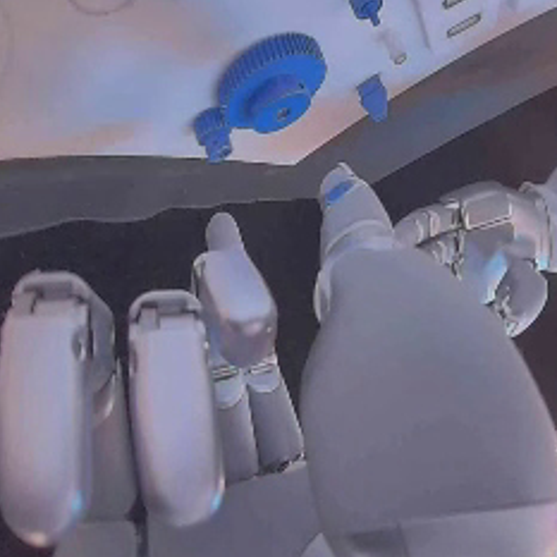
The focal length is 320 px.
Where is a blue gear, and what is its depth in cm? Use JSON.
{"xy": [276, 82], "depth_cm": 15.2}
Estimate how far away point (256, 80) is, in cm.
14.7
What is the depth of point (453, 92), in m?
0.33
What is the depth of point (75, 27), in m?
0.08
